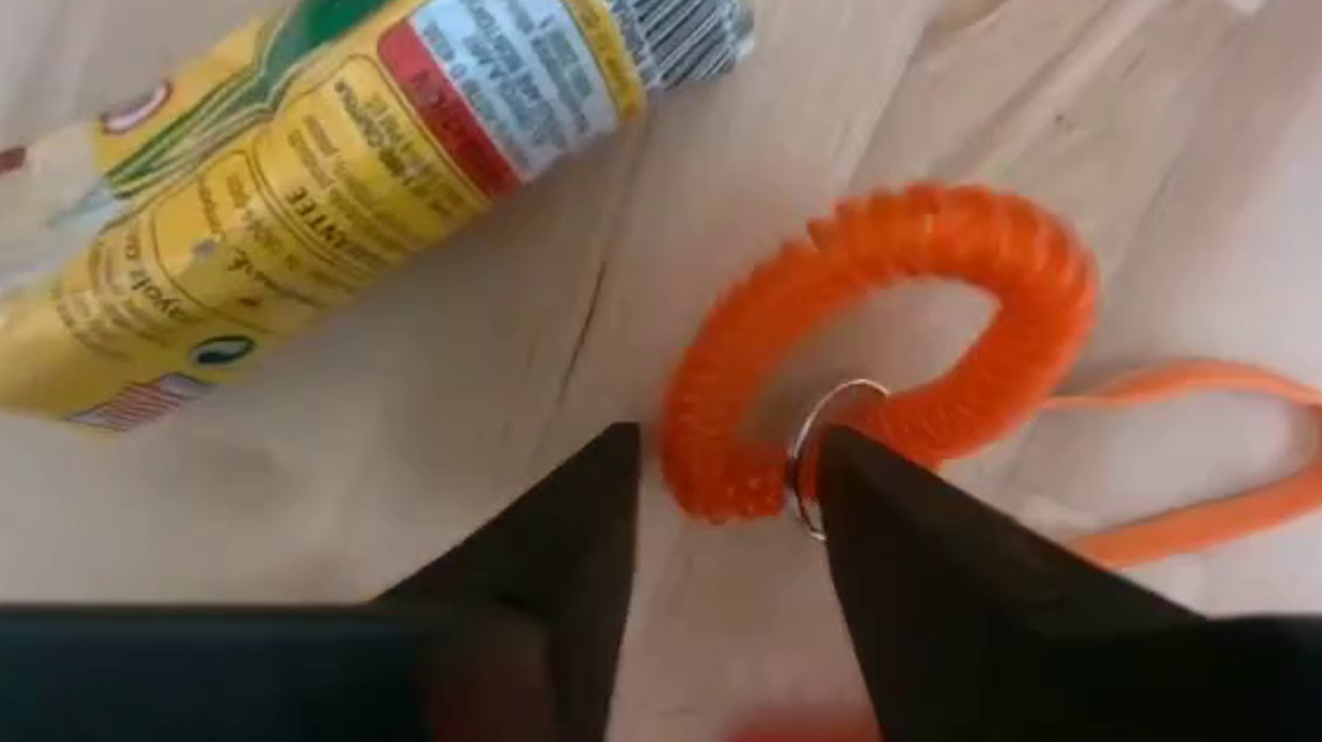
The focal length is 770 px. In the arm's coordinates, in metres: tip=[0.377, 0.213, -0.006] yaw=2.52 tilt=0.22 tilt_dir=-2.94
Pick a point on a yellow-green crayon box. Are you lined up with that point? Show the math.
Yellow-green crayon box: pixel (328, 142)
Spot straight below the gripper: (748, 453)
Error right in the image: about -0.046 m
Error up in the image: about 0.041 m
Image right, in the arm's axes = (cos(yaw), sin(yaw)) = (cos(2.52), sin(2.52)) = (-0.813, 0.582)
Image up, in the arm's axes = (-sin(yaw), cos(yaw)) = (-0.582, -0.813)
Move = error right * image right + error up * image up = -0.046 * (-0.813, 0.582) + 0.041 * (-0.582, -0.813) = (0.014, -0.060) m
New position = tip + move = (0.377, 0.213) + (0.014, -0.060) = (0.391, 0.153) m
Length of the move = sqrt(0.014^2 + (-0.060)^2) = 0.062 m
Lined up (within 0.02 m)? 0.062 >= 0.02, so no
